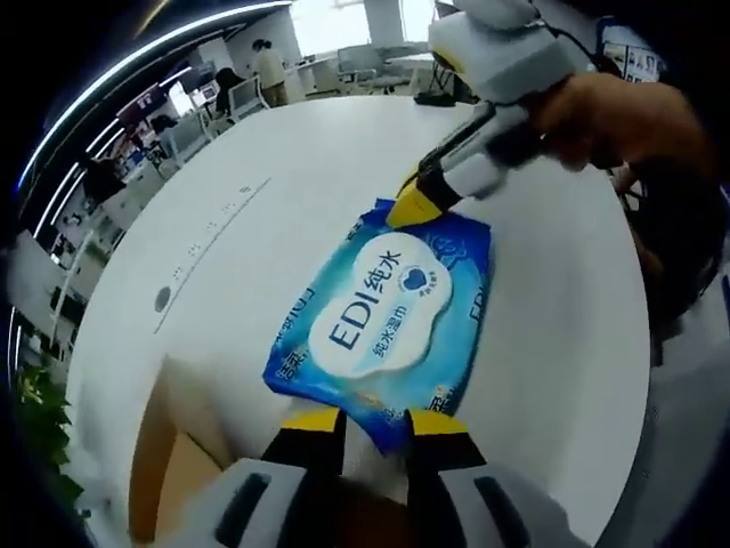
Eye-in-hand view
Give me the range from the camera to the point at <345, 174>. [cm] 29.0
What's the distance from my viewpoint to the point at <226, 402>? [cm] 16.8
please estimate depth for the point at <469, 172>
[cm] 11.8
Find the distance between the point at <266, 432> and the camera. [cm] 15.4
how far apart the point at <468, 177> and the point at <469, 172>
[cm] 0.3
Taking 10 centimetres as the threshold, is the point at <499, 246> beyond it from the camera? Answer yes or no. Yes
